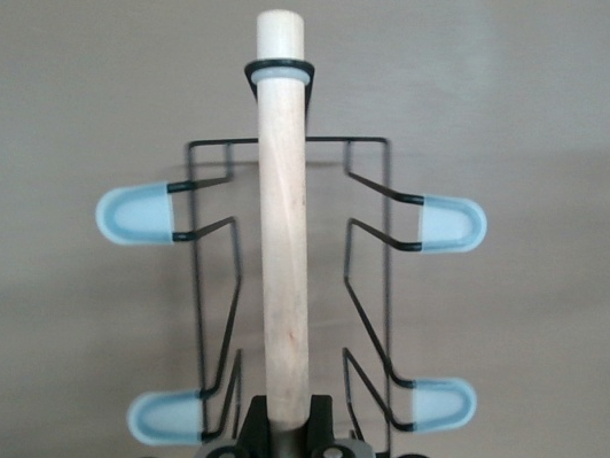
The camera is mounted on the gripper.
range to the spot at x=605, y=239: 0.395 m
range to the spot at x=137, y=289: 0.357 m
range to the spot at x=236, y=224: 0.360 m
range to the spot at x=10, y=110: 0.336 m
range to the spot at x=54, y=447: 0.360 m
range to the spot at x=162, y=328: 0.362 m
